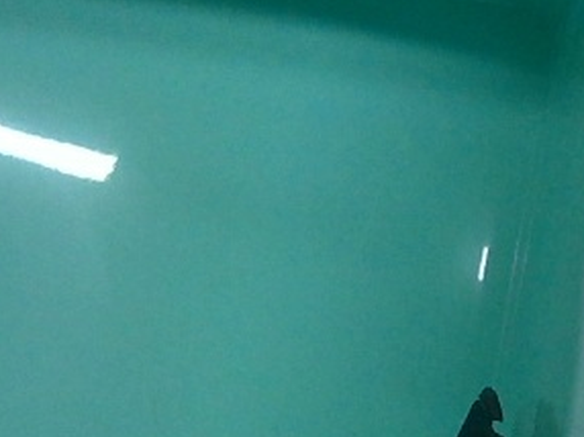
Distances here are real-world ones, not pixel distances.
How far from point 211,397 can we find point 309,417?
21mm

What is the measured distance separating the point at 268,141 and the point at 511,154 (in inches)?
2.14

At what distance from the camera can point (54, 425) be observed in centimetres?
18.0

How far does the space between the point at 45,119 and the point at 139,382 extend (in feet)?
0.22

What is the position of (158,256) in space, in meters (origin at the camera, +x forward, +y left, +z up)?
(0.185, 0.028, -0.008)

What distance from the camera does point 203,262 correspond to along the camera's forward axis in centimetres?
18.2

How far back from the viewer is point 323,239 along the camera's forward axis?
178mm

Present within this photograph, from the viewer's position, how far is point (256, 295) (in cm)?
17.8

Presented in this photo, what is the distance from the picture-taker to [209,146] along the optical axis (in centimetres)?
18.9

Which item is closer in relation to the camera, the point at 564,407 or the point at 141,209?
the point at 564,407

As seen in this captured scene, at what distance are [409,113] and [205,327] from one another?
0.07m

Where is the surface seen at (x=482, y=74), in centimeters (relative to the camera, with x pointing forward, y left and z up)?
(18.0, -4.3, 3.2)

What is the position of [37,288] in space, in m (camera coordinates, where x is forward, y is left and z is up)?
(0.189, 0.054, -0.016)

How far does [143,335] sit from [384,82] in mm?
77

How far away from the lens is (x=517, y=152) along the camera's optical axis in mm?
165

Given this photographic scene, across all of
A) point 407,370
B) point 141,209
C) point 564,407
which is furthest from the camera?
point 141,209

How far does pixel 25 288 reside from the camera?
0.623 feet

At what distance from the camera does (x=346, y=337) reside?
0.17 m

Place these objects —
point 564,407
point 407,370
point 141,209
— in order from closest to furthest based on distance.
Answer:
1. point 564,407
2. point 407,370
3. point 141,209

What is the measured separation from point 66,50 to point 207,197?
2.02 inches

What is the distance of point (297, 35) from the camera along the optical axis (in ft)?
0.63
